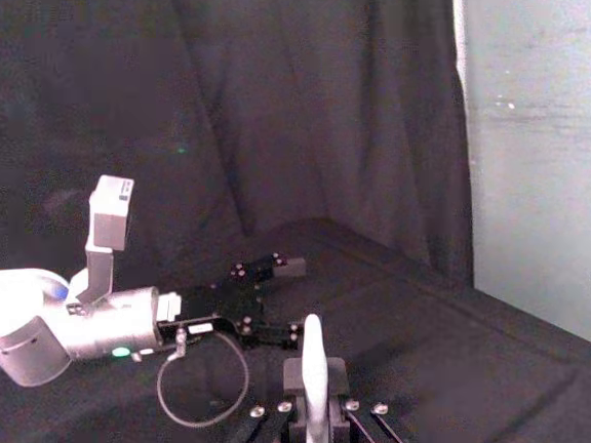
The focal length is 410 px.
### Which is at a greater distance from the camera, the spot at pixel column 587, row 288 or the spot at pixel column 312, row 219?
The spot at pixel column 312, row 219

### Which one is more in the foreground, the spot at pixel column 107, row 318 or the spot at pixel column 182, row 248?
The spot at pixel column 107, row 318

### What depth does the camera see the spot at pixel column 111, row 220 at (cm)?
28.1 centimeters

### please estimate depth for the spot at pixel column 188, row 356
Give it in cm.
51.2 centimeters

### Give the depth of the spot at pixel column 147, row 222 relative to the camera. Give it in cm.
79.2 centimeters

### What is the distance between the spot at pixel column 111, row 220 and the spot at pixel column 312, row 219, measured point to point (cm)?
63.9 centimeters

